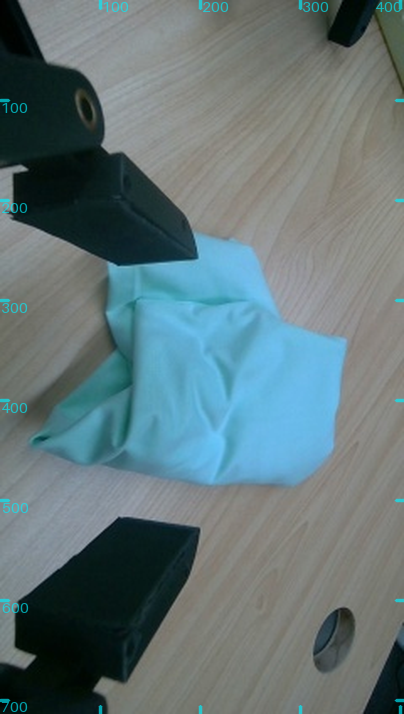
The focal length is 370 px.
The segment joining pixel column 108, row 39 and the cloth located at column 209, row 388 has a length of 176 millimeters.
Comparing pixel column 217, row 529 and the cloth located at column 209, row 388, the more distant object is pixel column 217, row 529.
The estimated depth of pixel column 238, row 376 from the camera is 178 millimeters.
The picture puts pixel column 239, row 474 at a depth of 193 millimeters.
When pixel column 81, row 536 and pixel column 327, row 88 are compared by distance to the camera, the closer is pixel column 81, row 536.
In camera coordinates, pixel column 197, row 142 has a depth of 205 millimeters.
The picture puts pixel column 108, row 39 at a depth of 177 millimeters.
